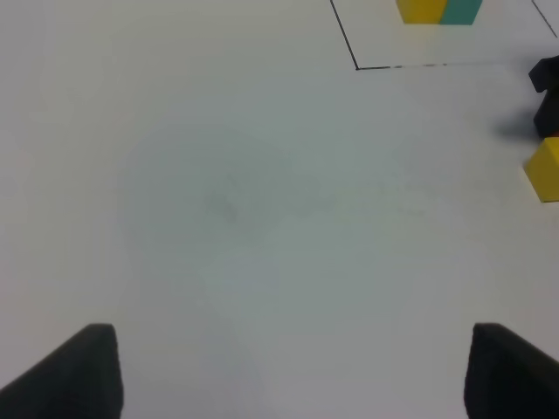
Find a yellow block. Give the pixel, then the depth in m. (546,171), 0.432 m
